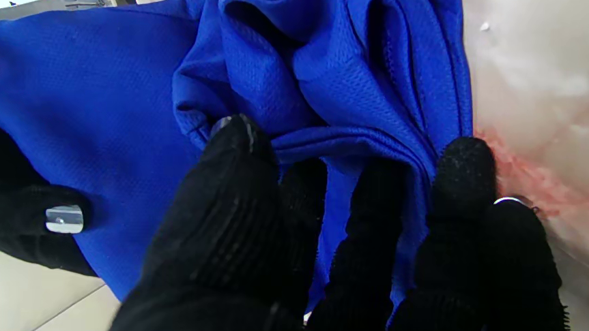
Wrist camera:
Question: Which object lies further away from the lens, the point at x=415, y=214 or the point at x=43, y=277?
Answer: The point at x=43, y=277.

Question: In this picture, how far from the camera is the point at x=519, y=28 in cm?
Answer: 9.4 centimeters.

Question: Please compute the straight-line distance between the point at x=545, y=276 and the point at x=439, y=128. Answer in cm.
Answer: 5.4 centimeters.

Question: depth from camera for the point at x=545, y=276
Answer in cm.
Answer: 9.8 centimeters.

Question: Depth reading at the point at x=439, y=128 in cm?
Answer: 12.5 centimeters.

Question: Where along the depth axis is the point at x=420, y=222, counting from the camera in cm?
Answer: 13.8 centimeters.

